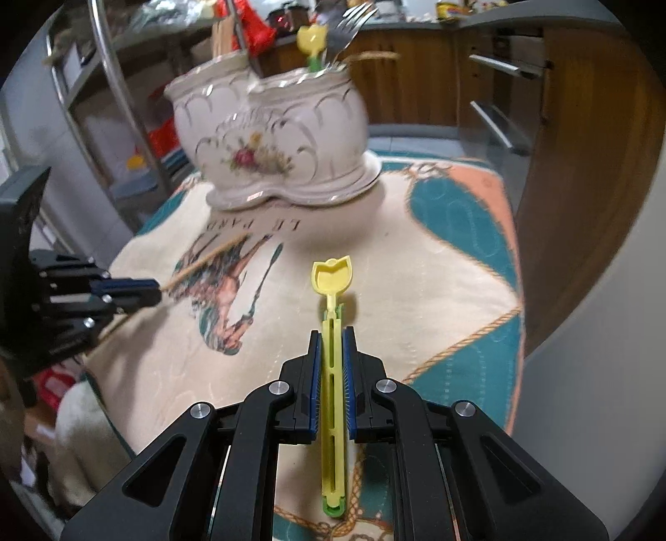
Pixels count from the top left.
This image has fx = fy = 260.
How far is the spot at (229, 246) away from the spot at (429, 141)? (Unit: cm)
155.7cm
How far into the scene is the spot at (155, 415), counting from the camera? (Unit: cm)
12.3cm
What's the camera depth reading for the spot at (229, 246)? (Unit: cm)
21.4cm
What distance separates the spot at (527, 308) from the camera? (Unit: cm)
47.2cm
